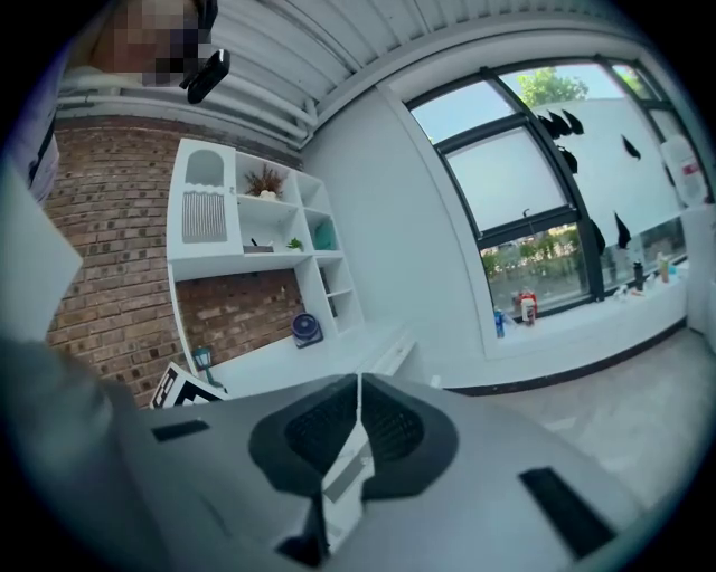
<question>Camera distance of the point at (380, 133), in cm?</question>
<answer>103.8 cm</answer>
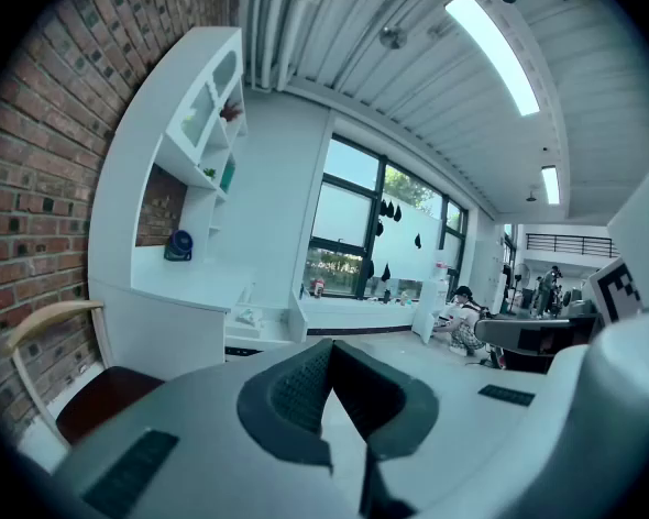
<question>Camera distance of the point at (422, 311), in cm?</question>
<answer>222.1 cm</answer>
